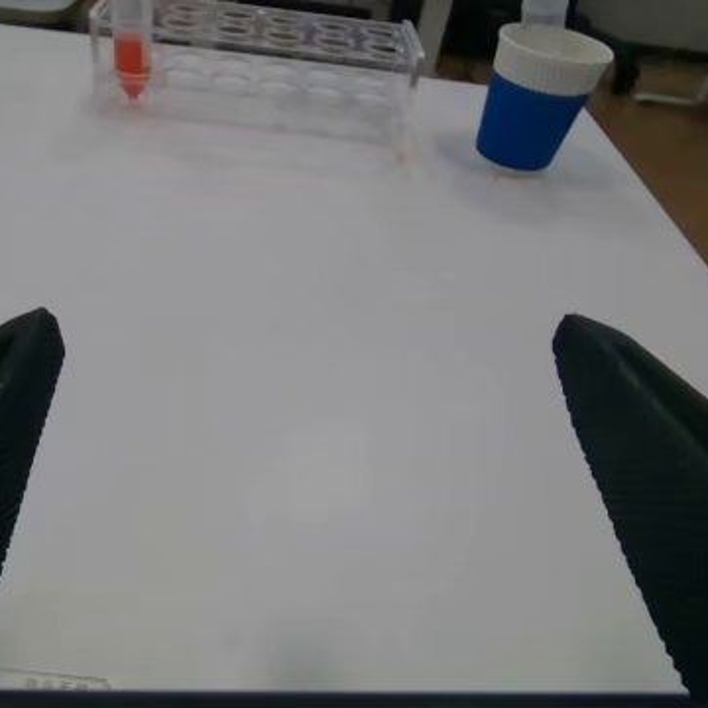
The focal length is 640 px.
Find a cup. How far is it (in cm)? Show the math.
Pixel: (551, 61)
Opposite edges: (489, 88), (580, 108)
Apparent size = sqrt((580 - 489)^2 + (108 - 88)^2) = 93 px
Physical size: about 6.3 cm
Depth = focal length * physical size / apparent size = 640 * 6.3 / 93 = 43.4 cm
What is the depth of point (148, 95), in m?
0.512
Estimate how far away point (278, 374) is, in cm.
31.6
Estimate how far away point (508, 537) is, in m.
0.262
